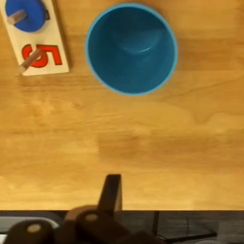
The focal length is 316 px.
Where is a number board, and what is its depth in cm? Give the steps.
Pixel: (37, 36)
Endpoints: (9, 38), (60, 26)
Span in the image = √((60 − 9)² + (38 − 26)²) = 52 px
Real span ≈ 5.6 cm
Depth = focal length × real span ÷ span in the image = 316 × 5.6 ÷ 52 = 34.0 cm
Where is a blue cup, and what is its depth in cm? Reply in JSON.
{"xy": [131, 49], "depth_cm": 34.5}
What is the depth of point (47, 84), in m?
0.374
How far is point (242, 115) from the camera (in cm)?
39.3
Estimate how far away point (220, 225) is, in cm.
163.7
